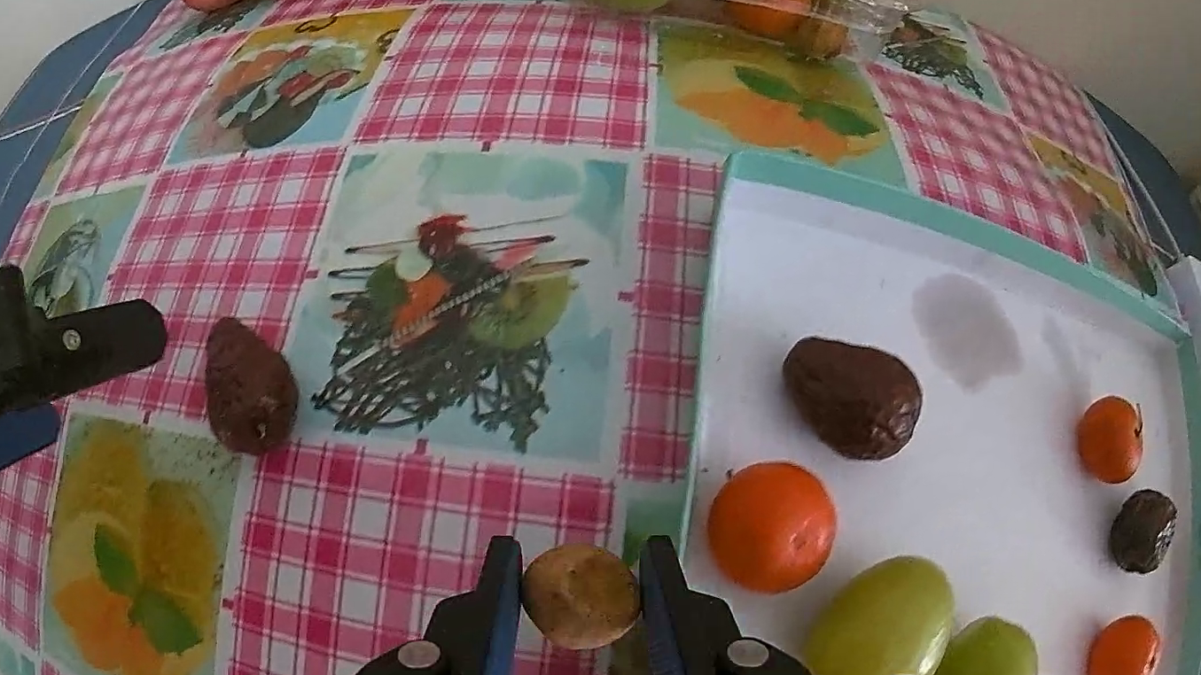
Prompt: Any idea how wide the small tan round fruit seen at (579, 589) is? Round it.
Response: 2 cm

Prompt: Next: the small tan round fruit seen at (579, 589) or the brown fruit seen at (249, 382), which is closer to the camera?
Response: the small tan round fruit

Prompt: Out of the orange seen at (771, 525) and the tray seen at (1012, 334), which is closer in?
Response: the orange

